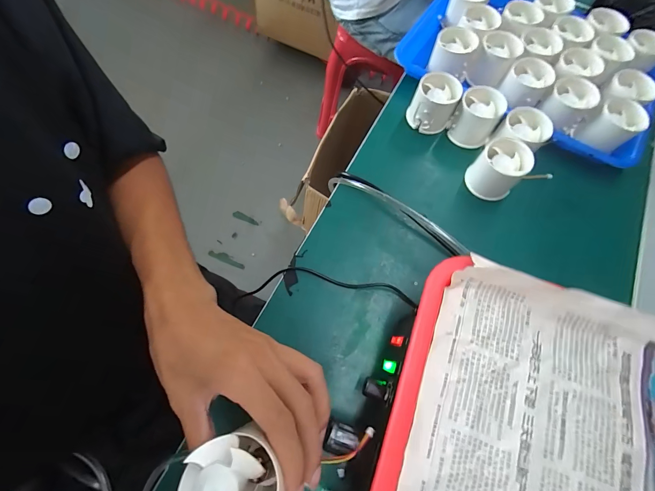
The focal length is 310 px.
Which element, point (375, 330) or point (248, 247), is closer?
point (375, 330)

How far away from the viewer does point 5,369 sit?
1.080ft

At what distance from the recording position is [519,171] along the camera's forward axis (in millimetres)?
345

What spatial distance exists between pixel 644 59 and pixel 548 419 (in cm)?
48.0

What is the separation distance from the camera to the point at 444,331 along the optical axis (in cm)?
23.6

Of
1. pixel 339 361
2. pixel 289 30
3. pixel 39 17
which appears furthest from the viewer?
pixel 289 30

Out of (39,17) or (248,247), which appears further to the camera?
(248,247)

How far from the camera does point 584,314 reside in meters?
0.236

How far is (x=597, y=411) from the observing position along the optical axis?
0.217m

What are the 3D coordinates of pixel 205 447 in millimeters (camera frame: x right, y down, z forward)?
(-69, 116, 177)

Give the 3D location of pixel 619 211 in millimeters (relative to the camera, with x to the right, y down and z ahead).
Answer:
(387, -46, 406)

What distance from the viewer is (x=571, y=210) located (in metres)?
0.400

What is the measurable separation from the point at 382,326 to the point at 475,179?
0.207 meters

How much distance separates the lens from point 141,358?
15.13 inches

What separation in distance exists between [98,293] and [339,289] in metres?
0.299

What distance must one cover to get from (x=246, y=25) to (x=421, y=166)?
1.563m

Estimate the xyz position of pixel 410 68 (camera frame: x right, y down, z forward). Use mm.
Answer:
(115, -246, 425)

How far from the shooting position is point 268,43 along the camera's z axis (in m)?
1.468

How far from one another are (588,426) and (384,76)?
149.0 cm

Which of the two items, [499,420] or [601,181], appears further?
[601,181]

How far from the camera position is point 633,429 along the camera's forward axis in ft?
0.700

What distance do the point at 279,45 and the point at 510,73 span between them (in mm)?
1350

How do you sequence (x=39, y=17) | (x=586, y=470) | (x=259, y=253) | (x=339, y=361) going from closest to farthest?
(x=39, y=17) → (x=586, y=470) → (x=339, y=361) → (x=259, y=253)
